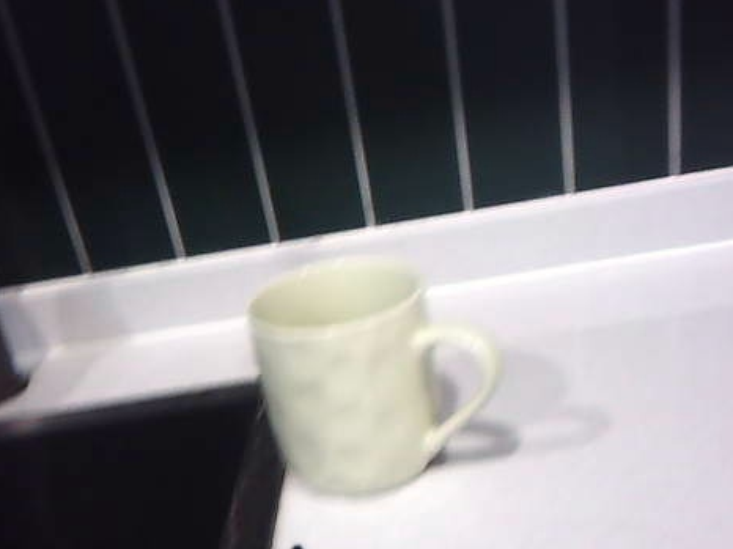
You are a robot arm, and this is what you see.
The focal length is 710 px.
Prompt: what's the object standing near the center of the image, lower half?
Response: A pale green mug

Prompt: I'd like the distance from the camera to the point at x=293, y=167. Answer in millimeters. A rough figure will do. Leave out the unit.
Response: 550

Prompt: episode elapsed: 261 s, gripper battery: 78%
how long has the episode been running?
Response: The episode has been running for 261 s.

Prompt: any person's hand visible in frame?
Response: No

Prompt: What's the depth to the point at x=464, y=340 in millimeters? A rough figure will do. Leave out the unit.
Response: 316

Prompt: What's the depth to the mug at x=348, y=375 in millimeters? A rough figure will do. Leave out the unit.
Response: 315

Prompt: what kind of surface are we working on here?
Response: White countertop

